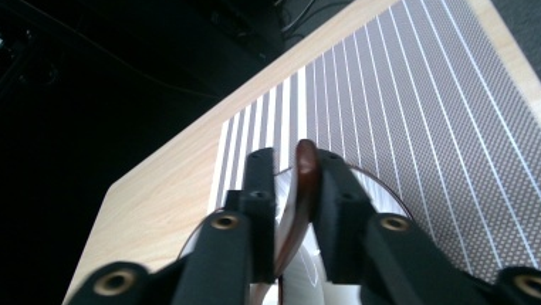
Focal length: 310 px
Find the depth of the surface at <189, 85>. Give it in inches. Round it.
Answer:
61 in
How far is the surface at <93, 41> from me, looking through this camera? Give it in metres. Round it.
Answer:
1.29 m
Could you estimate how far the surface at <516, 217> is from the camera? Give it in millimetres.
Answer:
153 mm
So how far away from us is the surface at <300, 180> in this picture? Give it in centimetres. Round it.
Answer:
9 cm
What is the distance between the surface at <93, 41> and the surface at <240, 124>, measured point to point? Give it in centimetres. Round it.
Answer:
123 cm
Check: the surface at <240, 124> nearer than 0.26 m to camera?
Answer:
nope
